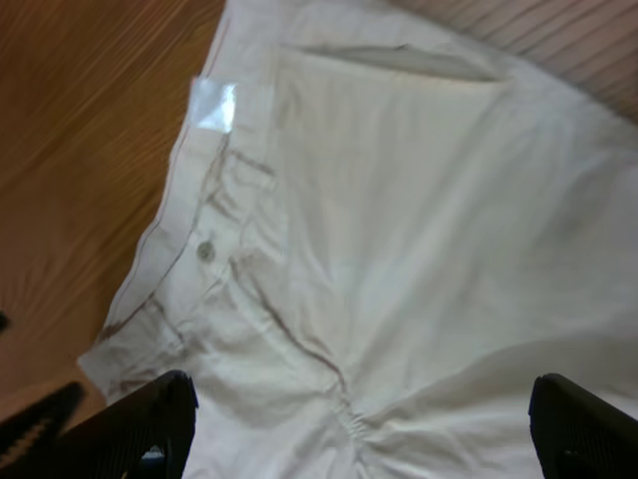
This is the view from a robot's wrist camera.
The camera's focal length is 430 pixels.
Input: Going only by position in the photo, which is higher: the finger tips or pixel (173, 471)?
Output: The finger tips are higher in the photo.
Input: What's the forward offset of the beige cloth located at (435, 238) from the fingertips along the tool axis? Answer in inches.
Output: 8.0 inches or so.
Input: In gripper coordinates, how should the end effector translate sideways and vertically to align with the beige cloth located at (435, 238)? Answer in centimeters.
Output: Move the gripper 5.0 centimeters to the right and 5.5 centimeters down.
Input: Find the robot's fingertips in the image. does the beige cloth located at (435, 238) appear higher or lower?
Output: The beige cloth located at (435, 238) is higher in the image.
